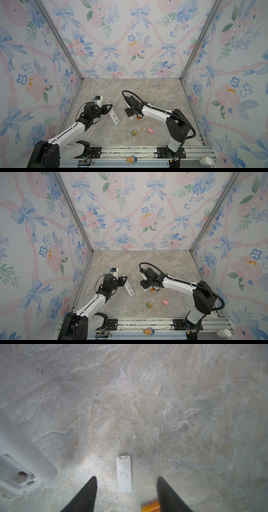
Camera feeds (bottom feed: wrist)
**Question:** Does the remote control at pixel <21, 470> appear on the left or right relative to the tool tip?
**Answer:** Left

**Question:** Sighting down the gripper, is the white battery cover at pixel <124, 475> within 0.04 m of that line?
**Answer:** Nope

**Question:** how far do I still have to push forward to be even with the white battery cover at pixel <124, 475>
**Answer:** About 0.050 m

